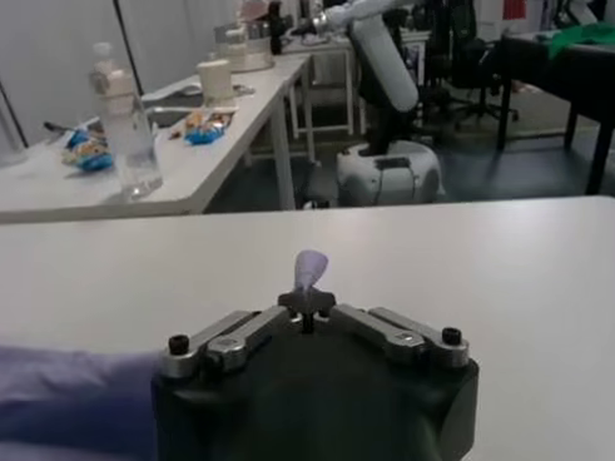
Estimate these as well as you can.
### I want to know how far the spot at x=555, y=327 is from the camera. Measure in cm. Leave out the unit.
33.5

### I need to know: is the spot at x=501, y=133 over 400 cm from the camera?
No

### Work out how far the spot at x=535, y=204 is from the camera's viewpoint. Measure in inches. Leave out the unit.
20.6

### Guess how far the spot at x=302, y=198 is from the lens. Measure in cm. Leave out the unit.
257.9

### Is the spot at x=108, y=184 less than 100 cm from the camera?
Yes

